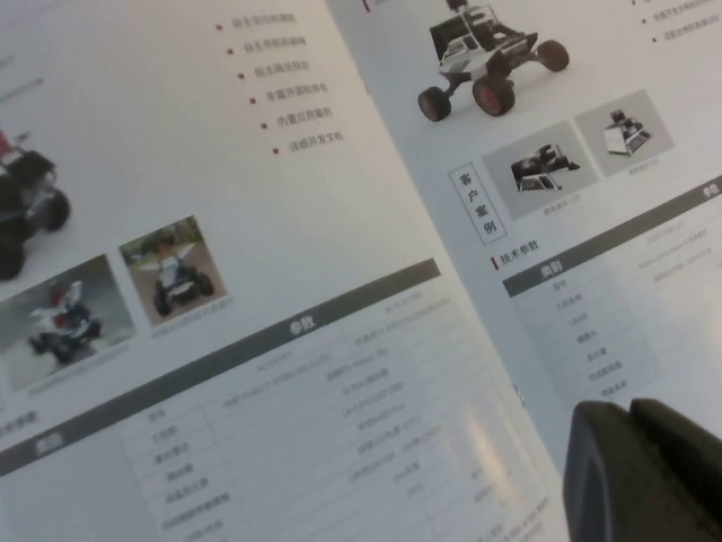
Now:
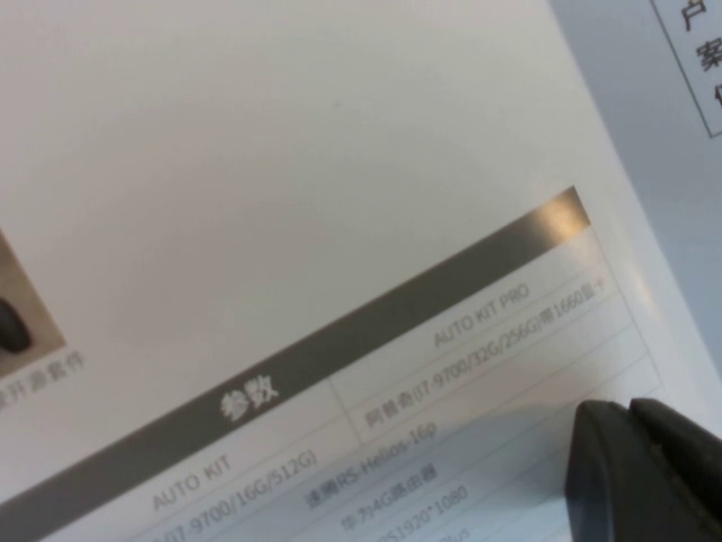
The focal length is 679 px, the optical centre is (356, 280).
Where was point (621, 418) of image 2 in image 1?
on the gripper
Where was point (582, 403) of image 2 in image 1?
on the gripper
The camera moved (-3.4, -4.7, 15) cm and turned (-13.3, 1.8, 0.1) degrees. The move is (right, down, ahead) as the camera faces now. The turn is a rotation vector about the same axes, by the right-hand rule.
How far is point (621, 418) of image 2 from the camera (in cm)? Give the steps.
Match in image 1: it moves with the camera, so can't triangulate
Depth ≈ 10.2 cm
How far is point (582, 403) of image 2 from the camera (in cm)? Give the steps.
Match in image 1: it moves with the camera, so can't triangulate
Depth ≈ 11.3 cm
